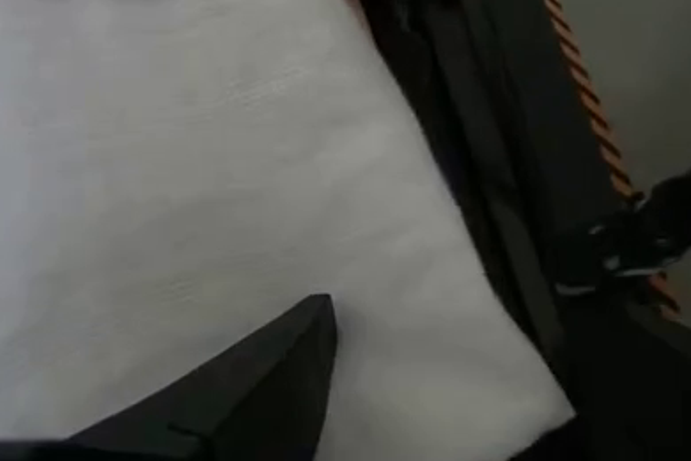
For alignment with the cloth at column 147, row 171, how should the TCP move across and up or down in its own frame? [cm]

Left by 6.6 cm / up by 2.8 cm.

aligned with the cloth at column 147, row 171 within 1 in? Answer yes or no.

no

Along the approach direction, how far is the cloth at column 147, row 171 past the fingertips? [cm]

About 1.4 cm.

